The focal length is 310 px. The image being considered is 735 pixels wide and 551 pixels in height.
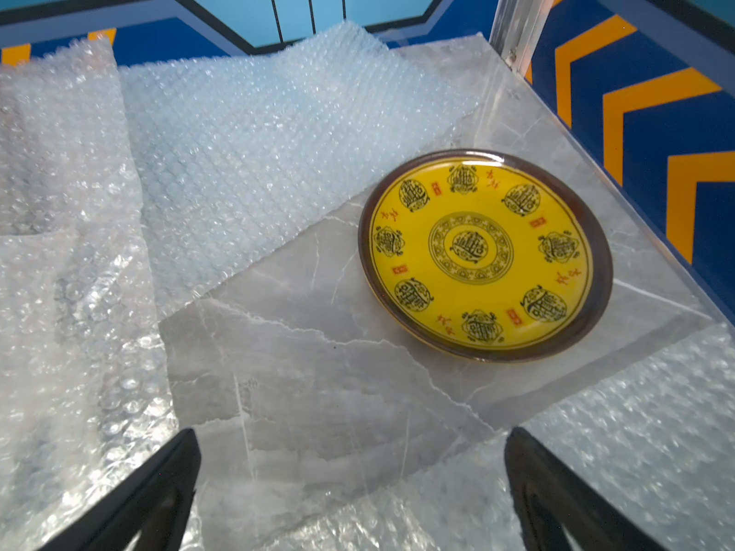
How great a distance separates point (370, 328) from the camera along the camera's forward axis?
0.197 meters

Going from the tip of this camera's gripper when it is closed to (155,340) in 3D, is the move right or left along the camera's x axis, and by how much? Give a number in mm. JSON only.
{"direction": "left", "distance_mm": 105}

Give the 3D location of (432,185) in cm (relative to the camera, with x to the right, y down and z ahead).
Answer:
(4.9, -6.4, 23.9)

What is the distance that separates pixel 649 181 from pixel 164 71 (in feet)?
1.361

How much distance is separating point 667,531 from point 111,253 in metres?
0.297

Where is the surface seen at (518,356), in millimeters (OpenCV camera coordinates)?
(80, 40, 170)

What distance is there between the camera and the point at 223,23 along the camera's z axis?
311 mm

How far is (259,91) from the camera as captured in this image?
0.262m

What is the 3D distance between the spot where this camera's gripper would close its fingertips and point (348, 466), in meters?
0.075

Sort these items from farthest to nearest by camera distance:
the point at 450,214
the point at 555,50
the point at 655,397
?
1. the point at 555,50
2. the point at 450,214
3. the point at 655,397

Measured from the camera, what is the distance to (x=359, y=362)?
18.6 cm

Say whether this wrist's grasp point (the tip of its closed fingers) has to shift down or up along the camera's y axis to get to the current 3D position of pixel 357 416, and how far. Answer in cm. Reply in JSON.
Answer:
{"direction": "down", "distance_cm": 2.3}

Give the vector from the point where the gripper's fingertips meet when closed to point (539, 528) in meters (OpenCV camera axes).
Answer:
(0.049, 0.012, -0.012)

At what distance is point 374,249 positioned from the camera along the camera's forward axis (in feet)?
0.701

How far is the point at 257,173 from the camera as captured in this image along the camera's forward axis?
228 mm

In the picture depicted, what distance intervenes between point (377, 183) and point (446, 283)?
95 mm

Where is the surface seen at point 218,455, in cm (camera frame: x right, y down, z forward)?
(-8.0, 9.0, 16.3)

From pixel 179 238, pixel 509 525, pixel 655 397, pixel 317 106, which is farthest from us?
pixel 317 106

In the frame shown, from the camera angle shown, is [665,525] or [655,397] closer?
[665,525]

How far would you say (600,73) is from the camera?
0.291 meters

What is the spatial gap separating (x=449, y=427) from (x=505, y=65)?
1.107 feet

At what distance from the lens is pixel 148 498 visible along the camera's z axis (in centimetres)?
7.2

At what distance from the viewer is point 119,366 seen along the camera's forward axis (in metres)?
0.149

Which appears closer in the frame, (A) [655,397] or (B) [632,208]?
(A) [655,397]

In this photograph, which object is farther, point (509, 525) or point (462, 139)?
point (462, 139)

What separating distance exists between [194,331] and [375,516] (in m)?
0.144

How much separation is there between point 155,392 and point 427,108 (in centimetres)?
28.7
